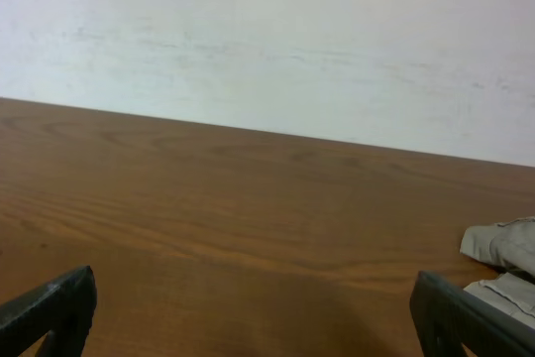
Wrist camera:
**Question:** From the jaws, how far left or right is the shorts at <528, 253>, in centimetres? A rough figure will do.
**Answer:** 27 cm to the right.

**Question:** How much more must the gripper move forward for its fingers to be level with the shorts at <528, 253>, in centimetres? A rough figure will do.
**Answer:** 19 cm.

